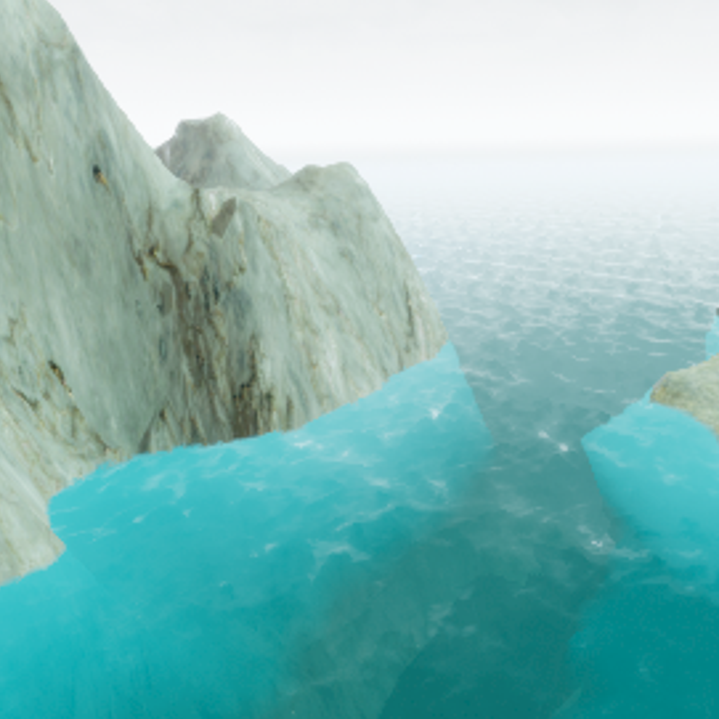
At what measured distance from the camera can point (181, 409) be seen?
74.5 feet

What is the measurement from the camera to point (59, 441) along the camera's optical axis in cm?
2108

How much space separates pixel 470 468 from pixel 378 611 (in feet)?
26.2

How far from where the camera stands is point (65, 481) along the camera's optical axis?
2061 centimetres

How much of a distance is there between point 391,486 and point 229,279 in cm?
777

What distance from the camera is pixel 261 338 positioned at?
23.4 metres

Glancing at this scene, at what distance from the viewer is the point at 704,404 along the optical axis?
22567 millimetres

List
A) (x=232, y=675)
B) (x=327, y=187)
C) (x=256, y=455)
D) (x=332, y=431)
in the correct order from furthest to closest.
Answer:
(x=327, y=187) → (x=332, y=431) → (x=256, y=455) → (x=232, y=675)

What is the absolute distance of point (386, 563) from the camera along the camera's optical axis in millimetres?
24457

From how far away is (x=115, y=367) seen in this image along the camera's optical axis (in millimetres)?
22329

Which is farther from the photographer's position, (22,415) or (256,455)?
(256,455)

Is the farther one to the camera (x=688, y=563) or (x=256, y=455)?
(x=256, y=455)

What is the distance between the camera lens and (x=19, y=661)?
52.5 ft

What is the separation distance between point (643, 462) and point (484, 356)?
40664mm

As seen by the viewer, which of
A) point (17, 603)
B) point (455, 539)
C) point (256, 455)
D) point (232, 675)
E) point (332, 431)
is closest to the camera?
point (17, 603)

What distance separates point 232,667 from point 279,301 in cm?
989

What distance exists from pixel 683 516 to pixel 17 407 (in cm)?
1592

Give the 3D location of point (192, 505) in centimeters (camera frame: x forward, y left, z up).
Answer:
(2237, 414, -384)

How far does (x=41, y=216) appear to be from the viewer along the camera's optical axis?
21618 millimetres

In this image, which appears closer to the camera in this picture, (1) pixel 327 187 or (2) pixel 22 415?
(2) pixel 22 415

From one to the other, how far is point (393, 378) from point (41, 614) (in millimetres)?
14020

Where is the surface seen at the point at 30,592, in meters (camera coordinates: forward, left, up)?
(16.45, 5.96, -4.40)

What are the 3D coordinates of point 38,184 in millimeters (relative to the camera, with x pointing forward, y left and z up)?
(21660, 7391, 4019)
